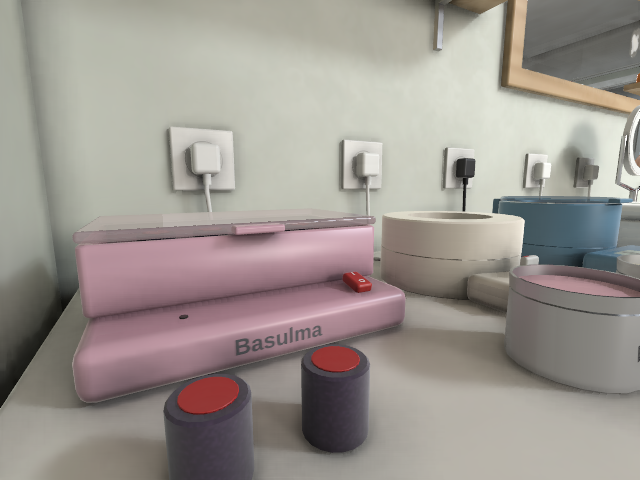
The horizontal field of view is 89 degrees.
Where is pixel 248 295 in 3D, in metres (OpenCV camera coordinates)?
(-0.058, 0.045, 0.268)

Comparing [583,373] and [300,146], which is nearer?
[583,373]

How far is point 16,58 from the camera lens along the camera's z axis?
329 mm

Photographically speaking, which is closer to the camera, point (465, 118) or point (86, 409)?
point (86, 409)

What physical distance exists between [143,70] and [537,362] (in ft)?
1.68

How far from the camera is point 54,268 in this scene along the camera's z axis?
396 mm

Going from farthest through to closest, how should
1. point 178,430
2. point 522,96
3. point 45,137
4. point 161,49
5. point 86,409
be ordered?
point 522,96
point 161,49
point 45,137
point 86,409
point 178,430

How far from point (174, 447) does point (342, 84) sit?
0.55 metres

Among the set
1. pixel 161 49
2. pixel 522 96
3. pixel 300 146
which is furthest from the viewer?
pixel 522 96

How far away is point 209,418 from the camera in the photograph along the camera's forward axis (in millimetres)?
121

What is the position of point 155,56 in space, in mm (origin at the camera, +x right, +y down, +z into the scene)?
(-211, -236, 422)

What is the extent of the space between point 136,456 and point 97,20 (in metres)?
0.47

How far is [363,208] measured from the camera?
60.6cm

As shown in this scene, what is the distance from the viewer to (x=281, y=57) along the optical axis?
0.50 m

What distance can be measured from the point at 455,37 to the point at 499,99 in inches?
7.12

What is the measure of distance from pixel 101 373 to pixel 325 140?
1.507 ft

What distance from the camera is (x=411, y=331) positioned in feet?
0.92

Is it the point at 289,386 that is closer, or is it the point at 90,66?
the point at 289,386

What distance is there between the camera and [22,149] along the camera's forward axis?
0.32m

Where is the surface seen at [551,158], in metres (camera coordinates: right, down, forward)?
(0.608, -0.214, 0.864)

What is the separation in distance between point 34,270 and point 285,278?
259mm

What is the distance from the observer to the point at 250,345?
22.1cm

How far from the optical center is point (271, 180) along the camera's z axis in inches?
20.35
